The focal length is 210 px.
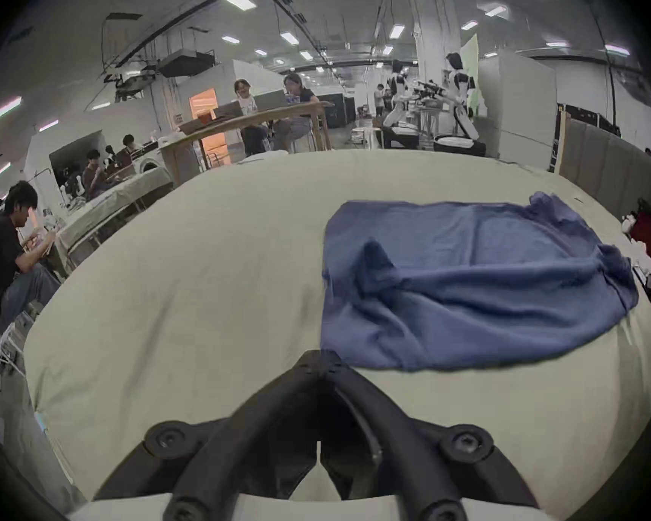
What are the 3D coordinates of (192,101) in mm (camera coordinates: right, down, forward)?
(-4428, -5369, 4981)

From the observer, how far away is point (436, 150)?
7.940 feet

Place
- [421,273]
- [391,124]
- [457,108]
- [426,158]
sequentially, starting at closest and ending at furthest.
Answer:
[421,273] → [426,158] → [457,108] → [391,124]

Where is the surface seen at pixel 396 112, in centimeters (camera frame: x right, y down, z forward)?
(117.5, -239.0, 282.7)

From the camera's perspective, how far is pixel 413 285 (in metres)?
0.200

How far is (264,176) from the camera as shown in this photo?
658 mm

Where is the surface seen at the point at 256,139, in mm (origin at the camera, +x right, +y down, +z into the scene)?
(-793, -1415, 2169)

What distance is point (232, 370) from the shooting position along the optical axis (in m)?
0.163

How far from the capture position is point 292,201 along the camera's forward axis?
0.443 m

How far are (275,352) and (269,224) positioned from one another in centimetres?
24.7

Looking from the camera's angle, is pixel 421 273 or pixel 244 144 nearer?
pixel 421 273

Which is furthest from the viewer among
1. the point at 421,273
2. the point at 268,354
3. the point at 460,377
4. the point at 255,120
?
the point at 255,120

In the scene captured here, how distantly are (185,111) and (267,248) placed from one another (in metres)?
8.339

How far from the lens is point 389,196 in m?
0.415

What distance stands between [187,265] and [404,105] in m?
3.765

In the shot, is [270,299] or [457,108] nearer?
[270,299]

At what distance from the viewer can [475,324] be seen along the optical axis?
6.27 inches

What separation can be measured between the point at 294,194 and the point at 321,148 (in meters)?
1.366

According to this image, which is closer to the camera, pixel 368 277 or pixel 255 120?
pixel 368 277

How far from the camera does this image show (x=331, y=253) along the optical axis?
0.274 m

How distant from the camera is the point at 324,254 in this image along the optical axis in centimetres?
27.9

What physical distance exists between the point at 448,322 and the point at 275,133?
2.540 metres

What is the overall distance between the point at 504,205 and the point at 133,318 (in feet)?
2.198
